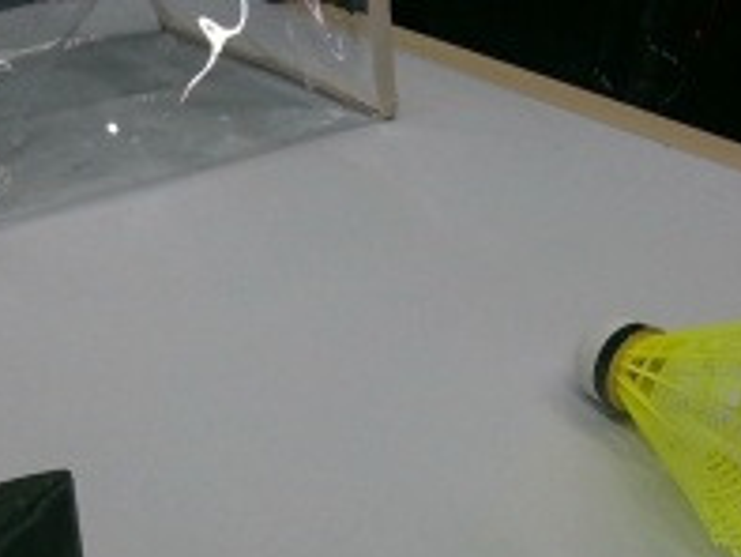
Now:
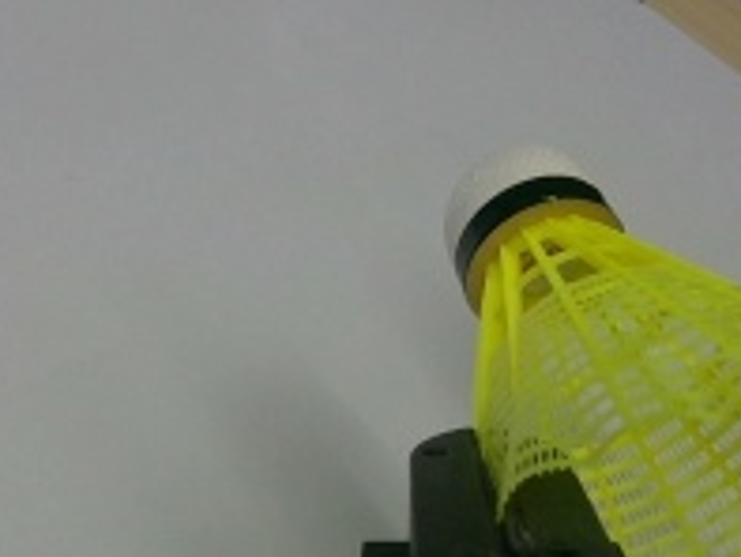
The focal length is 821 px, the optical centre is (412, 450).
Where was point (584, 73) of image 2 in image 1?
[645, 193]
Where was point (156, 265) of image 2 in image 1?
[399, 336]
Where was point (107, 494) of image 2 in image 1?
[422, 464]
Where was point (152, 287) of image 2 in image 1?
[402, 349]
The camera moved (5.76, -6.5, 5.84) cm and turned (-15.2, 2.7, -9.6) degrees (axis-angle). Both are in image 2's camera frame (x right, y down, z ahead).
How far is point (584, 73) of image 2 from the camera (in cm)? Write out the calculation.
Same point in image 1: (645, 193)
Lens distortion: small
Corrected for the turn = (645, 193) rotated by (15.2, -2.7, 9.6) degrees = (693, -21)
Disparity in x = 693 − 584 = 109 px
Pixels from centre = 693 − 412 = 281 px
Depth = (focal length × move right − pixels from centre × move ahead) / disparity = (821 × 5.76 − 281 × 5.84) / 109 = (4728.96 − 1641.04) / 109 = 3087.92 / 109 = 28.3 cm
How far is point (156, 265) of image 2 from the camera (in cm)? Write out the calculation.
Same point in image 1: (399, 336)
Lens distortion: small
Corrected for the turn = (399, 336) rotated by (15.2, -2.7, 9.6) degrees = (398, 96)
Disparity in x = 398 − 156 = 242 px
Pixels from centre = 398 − 412 = -14 px
Depth = (focal length × move right − pixels from centre × move ahead) / disparity = (821 × 5.76 − (-14) × 5.84) / 242 = (4728.96 − (-81.76)) / 242 = 4810.72 / 242 = 19.9 cm
